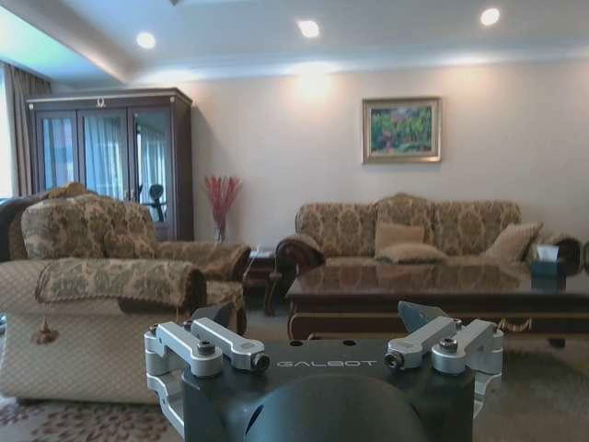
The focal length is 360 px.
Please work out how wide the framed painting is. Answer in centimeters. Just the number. 76.6
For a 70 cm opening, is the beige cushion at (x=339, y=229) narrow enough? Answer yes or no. yes
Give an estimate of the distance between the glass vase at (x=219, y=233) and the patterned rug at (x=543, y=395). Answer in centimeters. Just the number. 289.3
